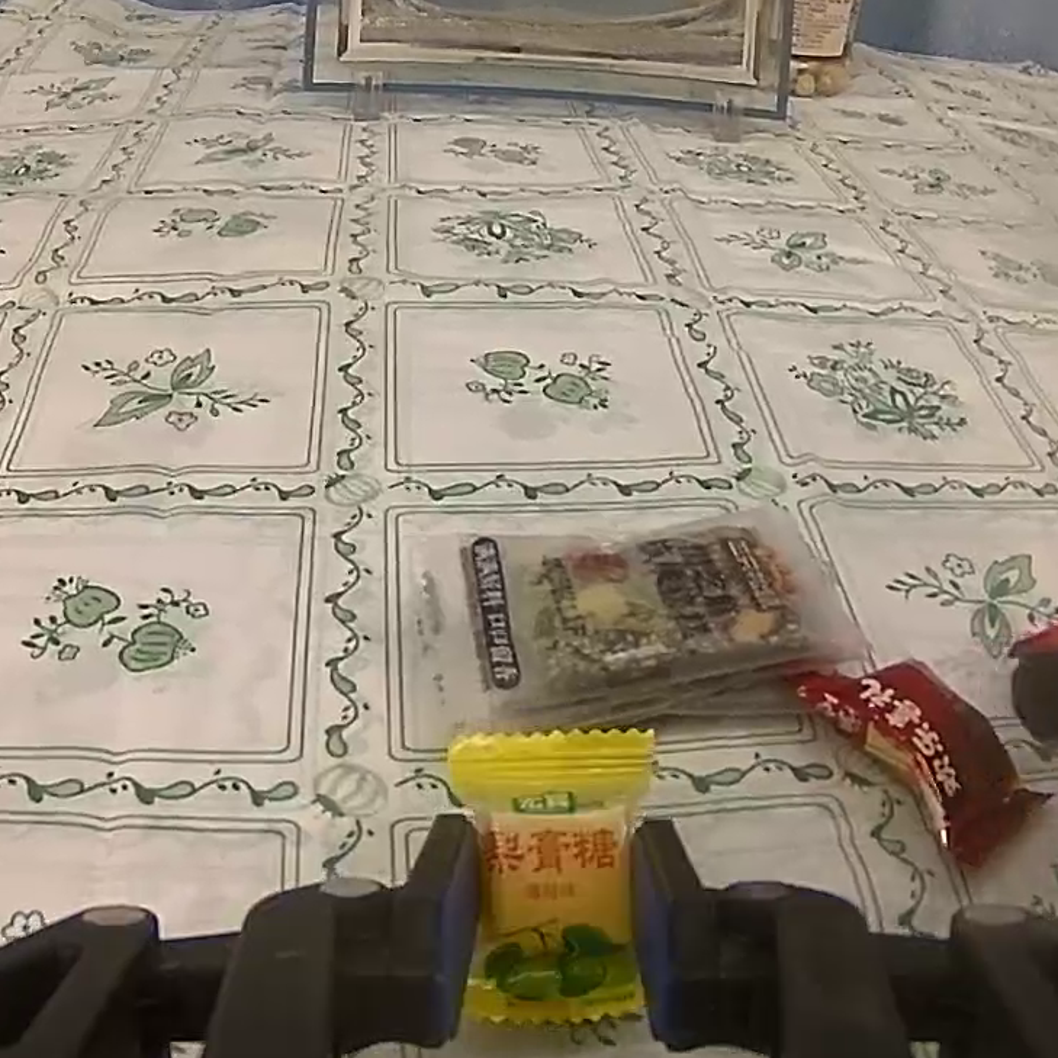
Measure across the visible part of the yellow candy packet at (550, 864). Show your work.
Real size ≈ 4.2 cm
Edge pixels: (550, 732), (550, 1022)
Apparent size = 1022 - 732 = 290 px
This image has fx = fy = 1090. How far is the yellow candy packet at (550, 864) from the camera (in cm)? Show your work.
Distance from the camera = focal length · real size / apparent size = 1090 · 4.2 / 290 = 15.8 cm
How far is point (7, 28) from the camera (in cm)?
50.4
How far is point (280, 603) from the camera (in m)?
0.224
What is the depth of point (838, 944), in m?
0.090
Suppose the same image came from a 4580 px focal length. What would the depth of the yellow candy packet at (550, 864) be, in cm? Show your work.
Distance from the camera = focal length · real size / apparent size = 4580 · 4.2 / 290 = 66.3 cm
